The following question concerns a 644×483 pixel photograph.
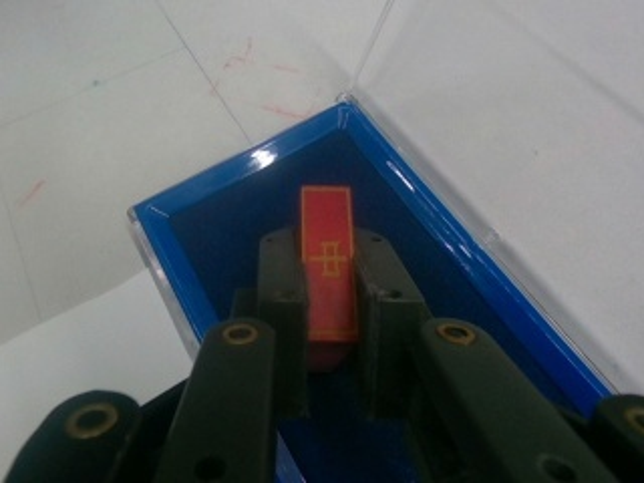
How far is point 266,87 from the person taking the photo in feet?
0.586

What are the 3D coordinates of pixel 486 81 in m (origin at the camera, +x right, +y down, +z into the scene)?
(0.065, -0.064, 0.181)

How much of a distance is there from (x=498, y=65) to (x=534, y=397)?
0.532 ft

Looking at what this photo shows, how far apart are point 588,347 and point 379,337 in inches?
3.61

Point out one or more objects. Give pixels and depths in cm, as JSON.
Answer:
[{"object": "blue-lined box", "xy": [469, 266], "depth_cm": 12.8}]

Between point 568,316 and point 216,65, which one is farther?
point 216,65

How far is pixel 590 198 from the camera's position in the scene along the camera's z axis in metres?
0.158

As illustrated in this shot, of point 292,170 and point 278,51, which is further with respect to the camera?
point 278,51

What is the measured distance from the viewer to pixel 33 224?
149 mm

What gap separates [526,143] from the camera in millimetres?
168

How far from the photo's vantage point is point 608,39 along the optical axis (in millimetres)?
192

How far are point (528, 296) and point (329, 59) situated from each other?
123 mm

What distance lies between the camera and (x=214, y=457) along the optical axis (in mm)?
47

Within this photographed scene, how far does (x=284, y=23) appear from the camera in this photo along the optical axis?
0.640ft

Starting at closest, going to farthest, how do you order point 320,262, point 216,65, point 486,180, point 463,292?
point 320,262
point 463,292
point 486,180
point 216,65

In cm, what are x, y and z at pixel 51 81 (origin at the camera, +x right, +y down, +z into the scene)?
(-11.8, -7.0, 17.9)

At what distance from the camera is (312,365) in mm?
93

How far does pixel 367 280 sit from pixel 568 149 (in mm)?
124
